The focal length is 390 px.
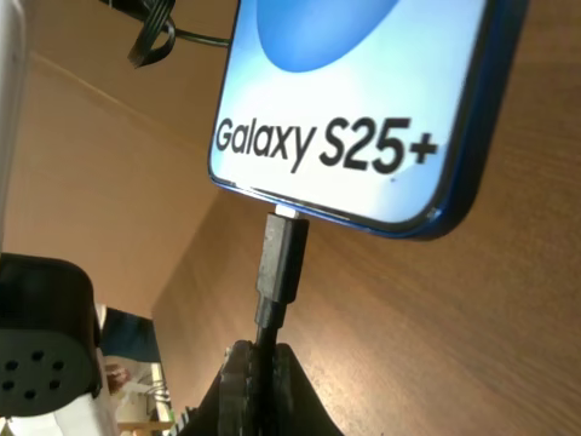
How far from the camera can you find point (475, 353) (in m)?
0.322

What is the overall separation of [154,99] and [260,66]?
70.7 cm

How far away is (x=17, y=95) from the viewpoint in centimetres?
18.6

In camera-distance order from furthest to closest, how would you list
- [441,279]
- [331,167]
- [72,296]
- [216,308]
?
1. [216,308]
2. [441,279]
3. [72,296]
4. [331,167]

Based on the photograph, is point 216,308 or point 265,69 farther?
point 216,308

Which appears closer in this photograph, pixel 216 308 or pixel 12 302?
pixel 12 302

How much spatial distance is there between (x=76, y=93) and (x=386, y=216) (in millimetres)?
753

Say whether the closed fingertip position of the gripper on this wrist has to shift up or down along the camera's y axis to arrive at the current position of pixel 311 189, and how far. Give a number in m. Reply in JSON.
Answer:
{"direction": "up", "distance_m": 0.040}

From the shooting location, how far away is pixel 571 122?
0.341 meters

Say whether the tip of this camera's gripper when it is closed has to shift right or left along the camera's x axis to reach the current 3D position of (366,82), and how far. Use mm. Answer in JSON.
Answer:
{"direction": "right", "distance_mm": 18}

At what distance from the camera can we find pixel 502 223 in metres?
0.350

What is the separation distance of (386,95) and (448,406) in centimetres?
32.8

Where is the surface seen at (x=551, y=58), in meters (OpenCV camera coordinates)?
(0.244, -0.150, 0.379)

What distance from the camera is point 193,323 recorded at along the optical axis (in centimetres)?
70.0

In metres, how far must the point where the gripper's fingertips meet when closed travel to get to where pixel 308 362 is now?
0.384

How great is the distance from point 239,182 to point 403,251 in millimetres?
351

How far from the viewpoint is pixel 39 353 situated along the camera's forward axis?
8.43 inches

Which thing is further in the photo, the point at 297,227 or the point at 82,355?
the point at 82,355

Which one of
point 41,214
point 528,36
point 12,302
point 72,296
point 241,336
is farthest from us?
point 41,214

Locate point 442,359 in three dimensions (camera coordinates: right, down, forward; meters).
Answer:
(0.128, 0.120, 0.340)

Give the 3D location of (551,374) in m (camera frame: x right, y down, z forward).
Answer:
(0.179, 0.108, 0.279)

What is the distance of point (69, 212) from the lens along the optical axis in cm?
73.4

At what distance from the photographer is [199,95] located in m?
0.760

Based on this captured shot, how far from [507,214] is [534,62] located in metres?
0.162

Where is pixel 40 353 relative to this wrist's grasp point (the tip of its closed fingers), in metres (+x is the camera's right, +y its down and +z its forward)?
(-0.137, 0.042, 0.120)

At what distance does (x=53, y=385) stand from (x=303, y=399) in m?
0.226

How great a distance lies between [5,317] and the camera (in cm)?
20.3
